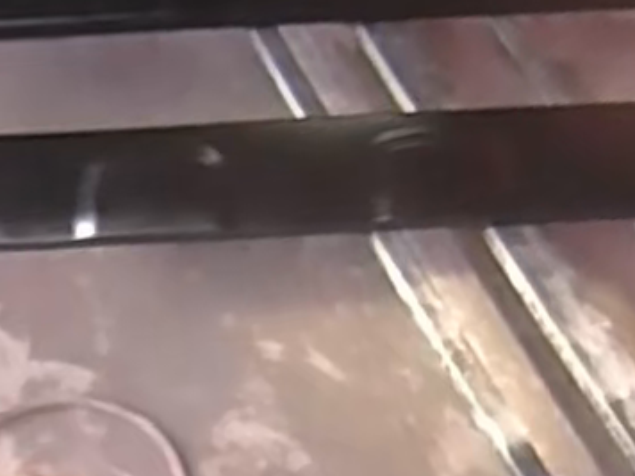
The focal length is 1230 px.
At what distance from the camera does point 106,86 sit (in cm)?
156.3

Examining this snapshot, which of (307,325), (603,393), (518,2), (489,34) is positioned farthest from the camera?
(489,34)

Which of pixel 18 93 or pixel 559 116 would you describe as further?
pixel 18 93

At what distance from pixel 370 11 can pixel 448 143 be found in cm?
19.3

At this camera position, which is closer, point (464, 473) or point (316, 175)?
point (316, 175)

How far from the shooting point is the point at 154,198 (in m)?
1.16

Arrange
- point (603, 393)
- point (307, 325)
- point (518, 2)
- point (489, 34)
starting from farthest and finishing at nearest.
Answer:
1. point (489, 34)
2. point (307, 325)
3. point (518, 2)
4. point (603, 393)

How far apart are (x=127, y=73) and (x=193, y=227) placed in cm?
47.1

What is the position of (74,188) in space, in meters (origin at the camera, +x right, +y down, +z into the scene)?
(-0.230, -0.047, 1.158)

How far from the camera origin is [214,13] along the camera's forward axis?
125.2cm

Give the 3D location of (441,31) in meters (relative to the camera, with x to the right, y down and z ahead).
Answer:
(0.162, -0.271, 1.621)

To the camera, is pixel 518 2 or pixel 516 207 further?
pixel 518 2

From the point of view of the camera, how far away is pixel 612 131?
3.884 feet

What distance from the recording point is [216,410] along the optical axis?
1.42 meters

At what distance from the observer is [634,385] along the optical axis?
1115mm

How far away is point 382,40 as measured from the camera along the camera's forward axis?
50.92 inches

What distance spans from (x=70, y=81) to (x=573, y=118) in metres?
0.67

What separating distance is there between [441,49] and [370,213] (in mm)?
558

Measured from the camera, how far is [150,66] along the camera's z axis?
1555 millimetres

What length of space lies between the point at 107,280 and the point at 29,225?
1.198 feet

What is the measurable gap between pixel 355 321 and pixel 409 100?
12.30 inches

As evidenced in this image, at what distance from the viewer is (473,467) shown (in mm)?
1398

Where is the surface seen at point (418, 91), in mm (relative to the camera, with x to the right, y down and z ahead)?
(104, -151, 1277)
